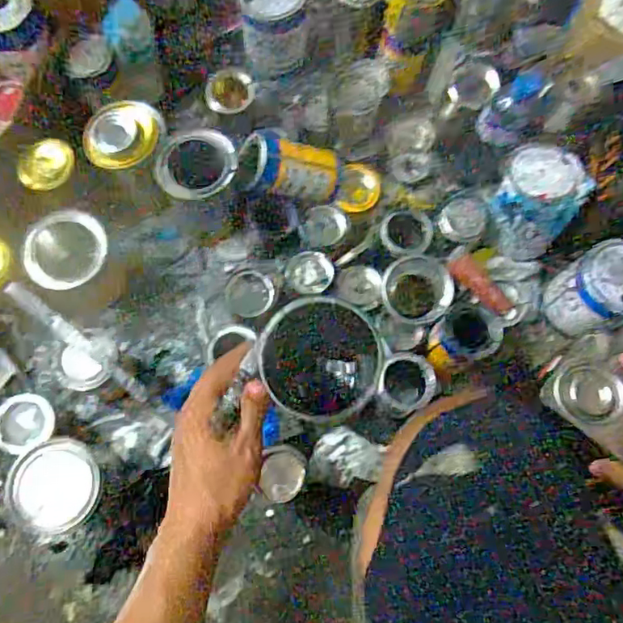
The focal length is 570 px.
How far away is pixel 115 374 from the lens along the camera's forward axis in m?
0.67

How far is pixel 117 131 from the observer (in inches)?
29.46

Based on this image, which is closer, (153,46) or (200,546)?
(200,546)

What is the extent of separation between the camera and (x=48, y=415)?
718mm

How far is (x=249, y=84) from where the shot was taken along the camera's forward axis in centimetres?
89.2

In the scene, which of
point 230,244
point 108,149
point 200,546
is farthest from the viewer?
point 230,244

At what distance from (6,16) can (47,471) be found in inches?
22.88

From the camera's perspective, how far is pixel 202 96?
876 mm

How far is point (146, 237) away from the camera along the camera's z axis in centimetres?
84.7

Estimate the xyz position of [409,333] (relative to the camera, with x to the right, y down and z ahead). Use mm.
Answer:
(131, 30, 773)

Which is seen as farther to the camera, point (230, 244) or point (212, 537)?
point (230, 244)

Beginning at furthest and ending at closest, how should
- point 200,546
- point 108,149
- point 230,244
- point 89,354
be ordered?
point 230,244
point 108,149
point 89,354
point 200,546

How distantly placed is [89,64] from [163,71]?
0.345ft

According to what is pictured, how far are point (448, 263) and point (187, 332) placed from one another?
38.2 centimetres

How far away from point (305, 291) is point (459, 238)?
0.22m

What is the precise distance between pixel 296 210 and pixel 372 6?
33.4 cm

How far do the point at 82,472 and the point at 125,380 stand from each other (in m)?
0.11

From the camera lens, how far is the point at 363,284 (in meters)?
0.78

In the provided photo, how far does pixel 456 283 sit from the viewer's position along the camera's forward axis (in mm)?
771

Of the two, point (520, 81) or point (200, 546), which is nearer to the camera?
point (200, 546)

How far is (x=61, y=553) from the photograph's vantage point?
73.4cm

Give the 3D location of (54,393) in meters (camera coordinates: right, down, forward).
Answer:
(-0.365, 0.116, 0.785)

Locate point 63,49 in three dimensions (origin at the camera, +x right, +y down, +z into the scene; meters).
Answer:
(-0.344, -0.362, 0.772)
